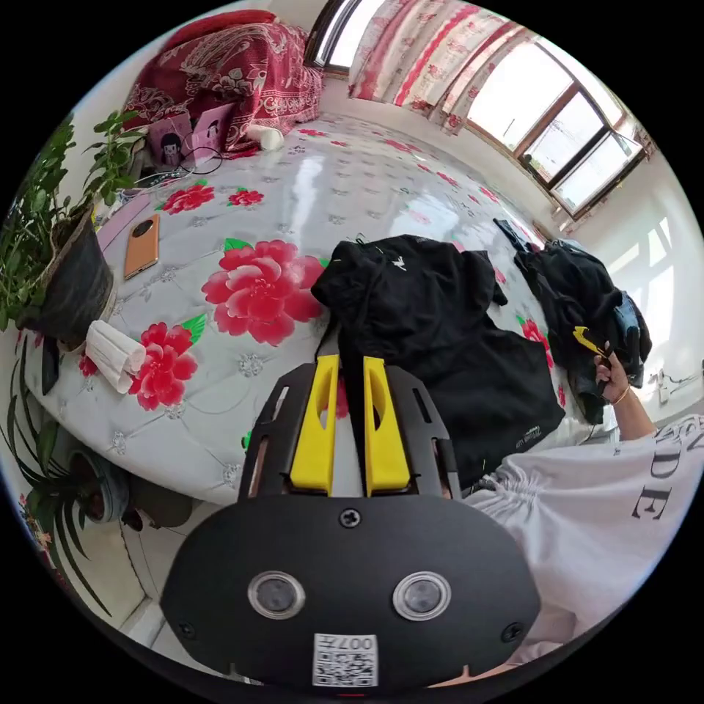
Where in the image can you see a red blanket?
(228,65)

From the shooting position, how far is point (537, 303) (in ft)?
2.559

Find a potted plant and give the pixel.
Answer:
[70,286]

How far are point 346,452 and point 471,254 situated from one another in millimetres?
628

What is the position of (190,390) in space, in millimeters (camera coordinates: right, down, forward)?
(-276, 51, 275)

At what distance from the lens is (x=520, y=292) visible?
735mm

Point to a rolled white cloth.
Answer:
(114, 355)

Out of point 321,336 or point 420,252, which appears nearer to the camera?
point 321,336

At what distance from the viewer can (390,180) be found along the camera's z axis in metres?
0.734

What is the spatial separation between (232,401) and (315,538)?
0.316 metres

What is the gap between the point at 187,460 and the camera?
236 millimetres

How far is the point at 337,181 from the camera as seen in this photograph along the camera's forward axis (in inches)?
23.50

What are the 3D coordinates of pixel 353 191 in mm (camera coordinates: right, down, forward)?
(-9, -609, 597)

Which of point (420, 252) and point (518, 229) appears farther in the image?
point (518, 229)

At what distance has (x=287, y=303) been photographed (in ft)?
1.244

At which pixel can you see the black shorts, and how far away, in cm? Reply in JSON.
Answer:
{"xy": [441, 329], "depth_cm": 44.9}

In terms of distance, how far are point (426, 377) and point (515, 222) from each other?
6.670 feet

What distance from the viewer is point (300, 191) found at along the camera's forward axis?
514mm

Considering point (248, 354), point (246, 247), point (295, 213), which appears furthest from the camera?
point (295, 213)

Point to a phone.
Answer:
(140, 246)

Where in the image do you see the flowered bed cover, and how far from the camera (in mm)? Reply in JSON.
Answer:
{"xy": [241, 367], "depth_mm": 318}

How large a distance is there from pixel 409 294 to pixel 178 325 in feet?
1.604

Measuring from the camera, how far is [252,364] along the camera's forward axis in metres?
0.326
